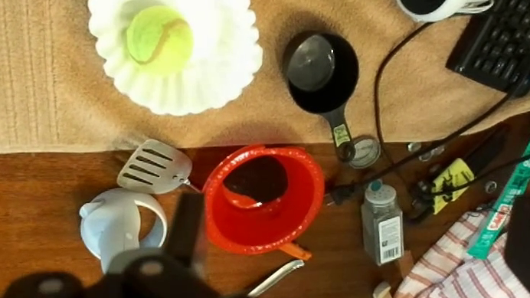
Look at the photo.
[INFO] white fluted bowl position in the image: 220,44
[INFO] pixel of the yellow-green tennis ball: 159,40
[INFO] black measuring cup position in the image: 342,75
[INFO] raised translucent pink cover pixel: not visible
